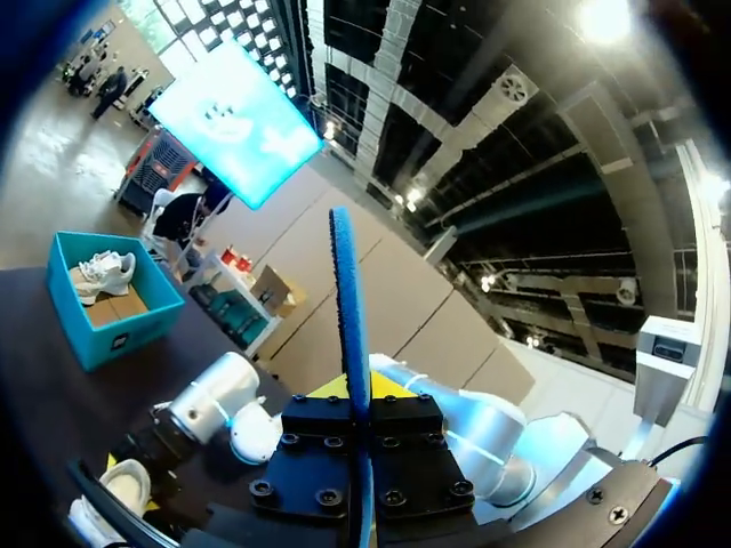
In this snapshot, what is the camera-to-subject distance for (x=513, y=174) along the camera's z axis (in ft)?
14.815

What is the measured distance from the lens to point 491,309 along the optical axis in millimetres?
8399

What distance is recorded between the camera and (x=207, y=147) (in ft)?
3.310

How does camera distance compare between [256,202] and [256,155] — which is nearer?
[256,155]

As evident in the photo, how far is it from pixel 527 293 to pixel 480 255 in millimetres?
2155

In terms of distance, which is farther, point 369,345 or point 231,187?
point 369,345

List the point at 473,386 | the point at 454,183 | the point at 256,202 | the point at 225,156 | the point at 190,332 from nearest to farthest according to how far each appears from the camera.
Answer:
the point at 190,332 → the point at 225,156 → the point at 256,202 → the point at 473,386 → the point at 454,183

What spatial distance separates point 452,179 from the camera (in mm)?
6290

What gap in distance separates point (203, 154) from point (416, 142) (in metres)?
6.074

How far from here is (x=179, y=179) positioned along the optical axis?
85.54 inches

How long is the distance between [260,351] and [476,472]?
224.4 cm

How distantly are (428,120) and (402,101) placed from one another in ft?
2.537

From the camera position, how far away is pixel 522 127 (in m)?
3.368

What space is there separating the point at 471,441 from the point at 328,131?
30.667 feet

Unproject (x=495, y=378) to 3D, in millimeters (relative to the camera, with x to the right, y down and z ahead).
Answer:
(1322, 993, 2022)

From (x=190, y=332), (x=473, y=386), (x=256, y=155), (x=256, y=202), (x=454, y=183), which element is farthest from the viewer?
(x=454, y=183)

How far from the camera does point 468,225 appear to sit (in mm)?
6728

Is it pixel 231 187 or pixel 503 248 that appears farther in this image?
pixel 503 248

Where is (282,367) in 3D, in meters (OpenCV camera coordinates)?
(-0.763, 0.828, 2.095)

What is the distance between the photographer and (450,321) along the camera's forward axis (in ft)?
6.797

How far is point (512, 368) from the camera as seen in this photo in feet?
6.715

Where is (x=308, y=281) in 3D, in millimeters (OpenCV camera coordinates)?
(-502, 18, 2193)

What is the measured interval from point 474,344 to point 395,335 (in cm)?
77.7
